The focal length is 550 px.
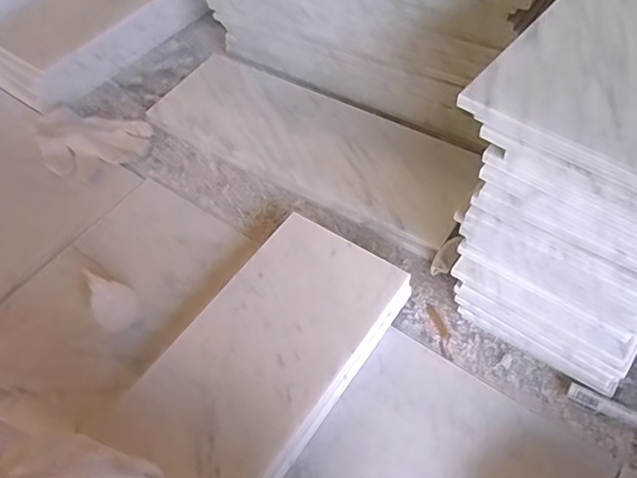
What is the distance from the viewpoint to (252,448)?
47.7 cm

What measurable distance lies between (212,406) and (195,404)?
0.052 ft

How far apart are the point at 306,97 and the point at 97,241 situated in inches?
12.92

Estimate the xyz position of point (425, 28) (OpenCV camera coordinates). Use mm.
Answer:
(124, -244, 638)

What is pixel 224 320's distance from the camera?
1.776 ft

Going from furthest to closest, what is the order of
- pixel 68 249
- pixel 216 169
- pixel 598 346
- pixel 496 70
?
pixel 216 169
pixel 68 249
pixel 598 346
pixel 496 70

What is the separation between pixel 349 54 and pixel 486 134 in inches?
15.79

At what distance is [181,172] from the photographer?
0.739m

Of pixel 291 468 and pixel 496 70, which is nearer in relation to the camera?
pixel 496 70

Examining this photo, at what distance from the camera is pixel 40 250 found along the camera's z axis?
2.170 feet

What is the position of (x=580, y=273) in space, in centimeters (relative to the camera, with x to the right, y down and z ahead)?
(19.0, 2.5, 39.8)

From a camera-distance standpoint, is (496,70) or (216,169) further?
(216,169)

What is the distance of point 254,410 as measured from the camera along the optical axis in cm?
49.4

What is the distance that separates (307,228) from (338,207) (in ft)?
0.263

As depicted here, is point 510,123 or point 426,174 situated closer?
point 510,123

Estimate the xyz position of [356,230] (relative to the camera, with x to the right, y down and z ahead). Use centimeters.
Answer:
(4.5, -1.0, 65.5)

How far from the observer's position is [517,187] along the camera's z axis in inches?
15.20

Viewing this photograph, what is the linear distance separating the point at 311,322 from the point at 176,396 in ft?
0.465

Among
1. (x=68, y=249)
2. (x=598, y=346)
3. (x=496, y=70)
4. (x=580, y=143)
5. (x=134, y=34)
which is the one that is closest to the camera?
(x=580, y=143)

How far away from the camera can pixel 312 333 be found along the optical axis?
53.2 centimetres

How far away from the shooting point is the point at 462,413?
0.512 m

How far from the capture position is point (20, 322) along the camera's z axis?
609 millimetres

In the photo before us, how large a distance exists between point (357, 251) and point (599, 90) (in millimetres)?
287
